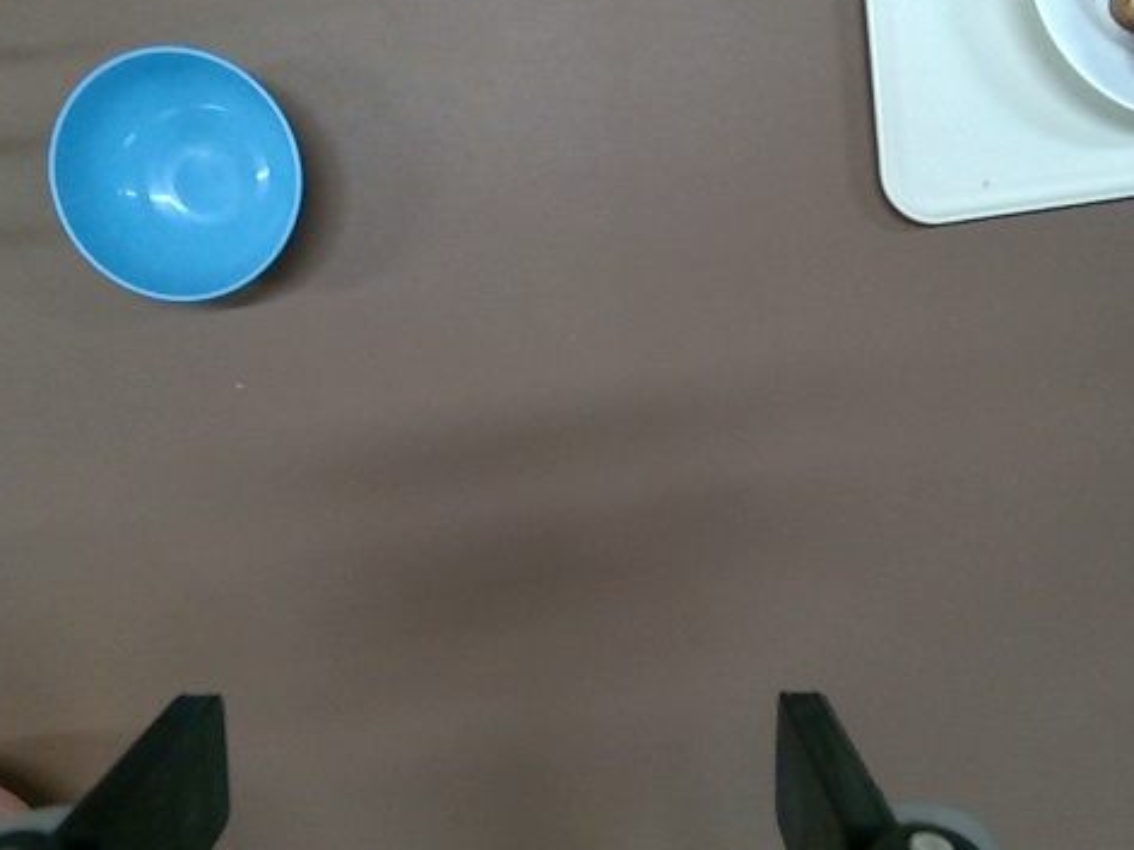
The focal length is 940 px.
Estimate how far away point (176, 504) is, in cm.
57.8
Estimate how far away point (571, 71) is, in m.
0.546
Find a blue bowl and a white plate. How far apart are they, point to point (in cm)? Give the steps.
Blue bowl: at (174, 157), depth: about 53.4 cm
White plate: at (1120, 66), depth: about 55.3 cm
Difference in the image plane: about 56.0 cm
Depth difference = 55.3 - 53.4 = 1.9 cm
Distance = sqrt(difference in the image plane^2 + depth difference^2) = sqrt(56.0^2 + 1.9^2) = 56.0 cm
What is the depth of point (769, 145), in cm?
55.6
